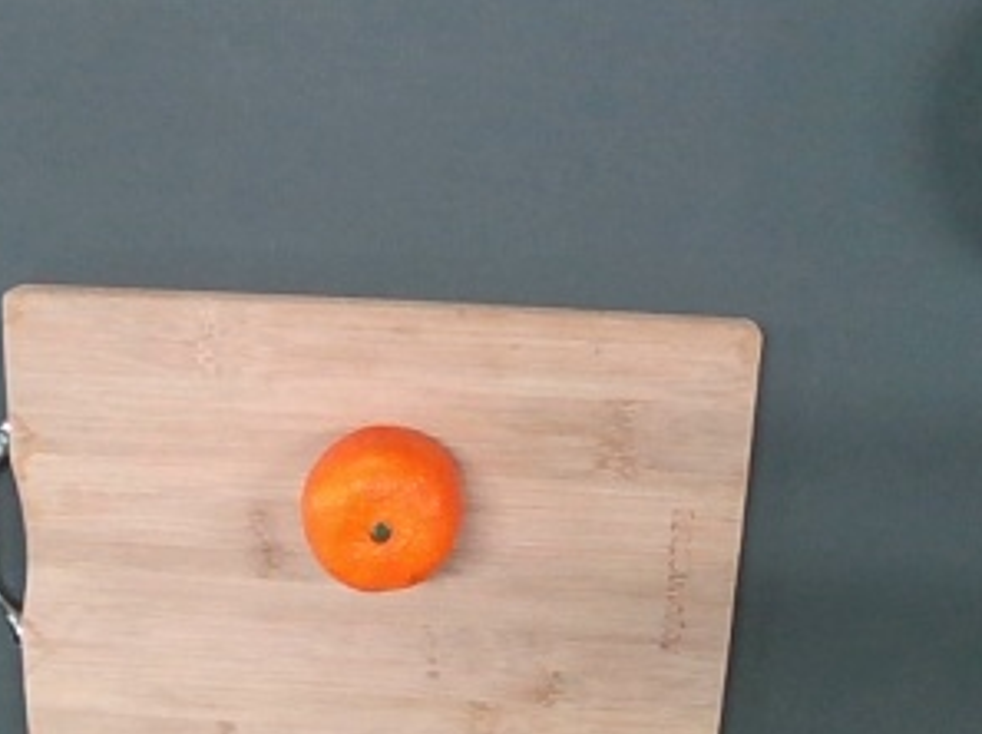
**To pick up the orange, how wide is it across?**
2.6 inches

